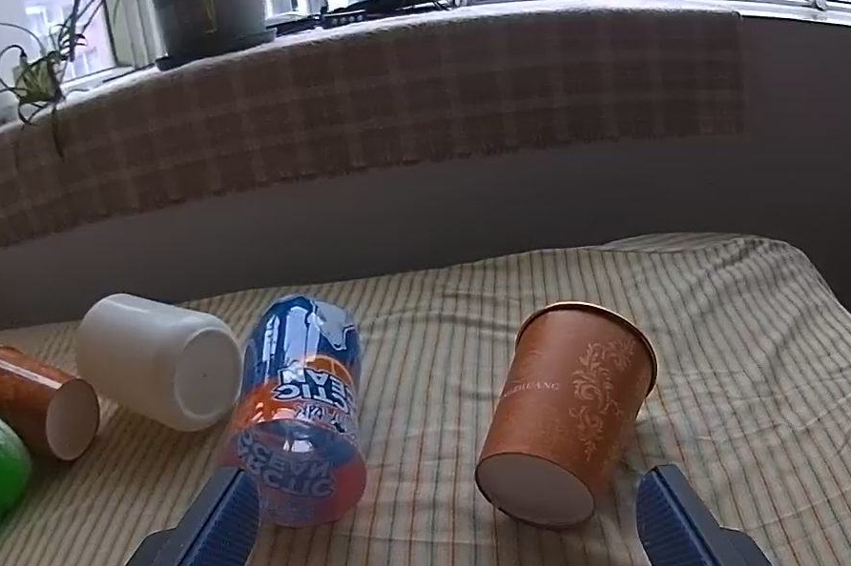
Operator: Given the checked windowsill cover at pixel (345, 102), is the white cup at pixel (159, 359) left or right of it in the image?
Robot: Left.
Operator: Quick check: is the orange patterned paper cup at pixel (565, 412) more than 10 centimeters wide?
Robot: No.
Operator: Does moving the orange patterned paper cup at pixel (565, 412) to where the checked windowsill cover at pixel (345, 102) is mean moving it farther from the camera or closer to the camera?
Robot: Farther.
